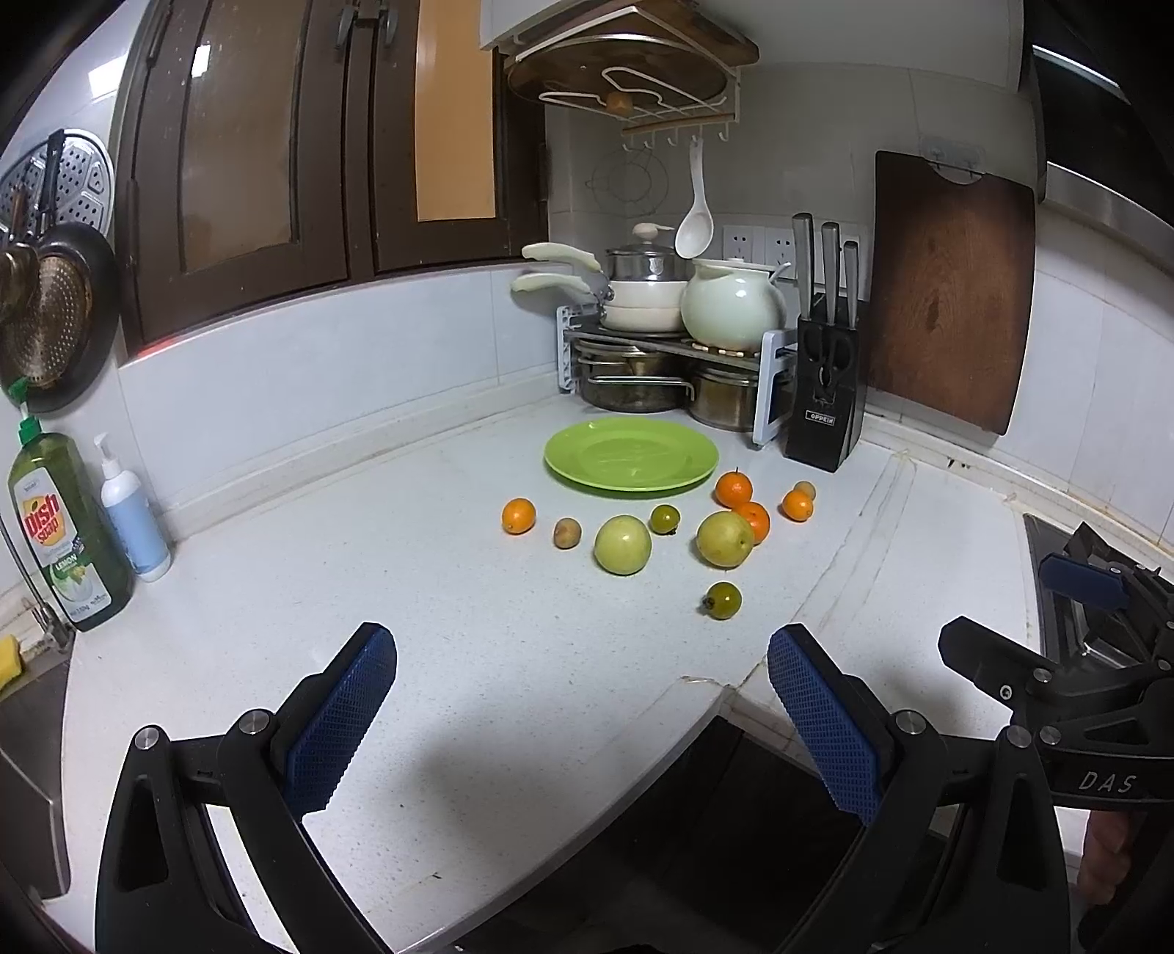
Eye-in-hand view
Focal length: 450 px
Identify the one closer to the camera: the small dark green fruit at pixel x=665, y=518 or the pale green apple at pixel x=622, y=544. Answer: pale green apple
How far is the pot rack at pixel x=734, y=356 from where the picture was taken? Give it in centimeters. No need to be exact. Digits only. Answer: 58
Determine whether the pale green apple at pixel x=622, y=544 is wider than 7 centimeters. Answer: No.
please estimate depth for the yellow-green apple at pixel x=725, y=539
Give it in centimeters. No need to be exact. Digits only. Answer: 37
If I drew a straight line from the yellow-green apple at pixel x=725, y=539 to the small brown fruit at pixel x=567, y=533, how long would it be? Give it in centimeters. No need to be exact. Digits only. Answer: 14
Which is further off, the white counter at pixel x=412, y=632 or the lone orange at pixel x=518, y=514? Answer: lone orange
